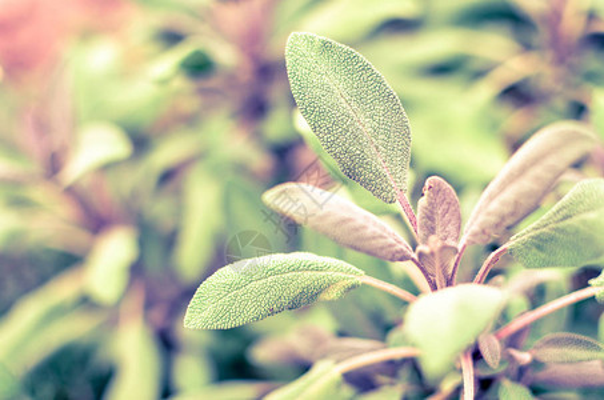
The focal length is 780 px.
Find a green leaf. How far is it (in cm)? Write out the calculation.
Pixel: (267, 288)
Endpoints: (187, 310), (362, 271)
Size in pixels = sqrt((362 - 187)**2 + (310 - 271)**2) = 179 px
True size ~ 4.2 cm
Distance from the camera = focal length * true size / size in pixels = 780 * 4.2 / 179 = 18.3 cm
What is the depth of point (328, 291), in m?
0.186
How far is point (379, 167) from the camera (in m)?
0.187
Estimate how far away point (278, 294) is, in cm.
18.2
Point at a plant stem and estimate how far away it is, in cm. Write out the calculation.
Pixel: (546, 311)
Endpoints: (495, 335), (599, 287)
Size in pixels = sqrt((599 - 495)**2 + (335 - 287)**2) = 115 px
True size ~ 2.9 cm
Distance from the camera = focal length * true size / size in pixels = 780 * 2.9 / 115 = 19.7 cm
